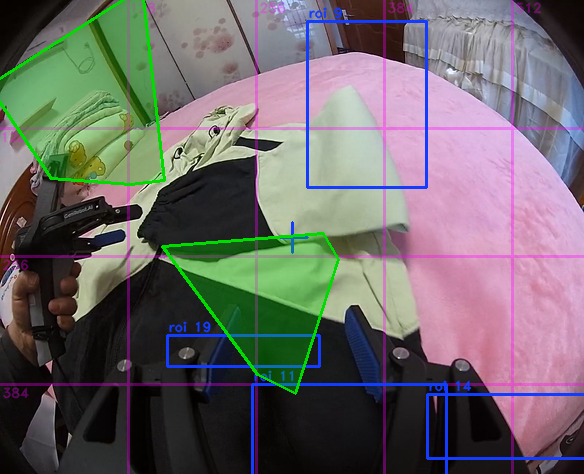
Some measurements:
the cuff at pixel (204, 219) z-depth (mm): 256
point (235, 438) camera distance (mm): 111
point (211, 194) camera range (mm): 282
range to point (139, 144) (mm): 982
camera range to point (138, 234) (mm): 292
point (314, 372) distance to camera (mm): 128
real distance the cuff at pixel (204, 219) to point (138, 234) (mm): 142
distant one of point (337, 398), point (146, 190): point (146, 190)
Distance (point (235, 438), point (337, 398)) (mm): 78
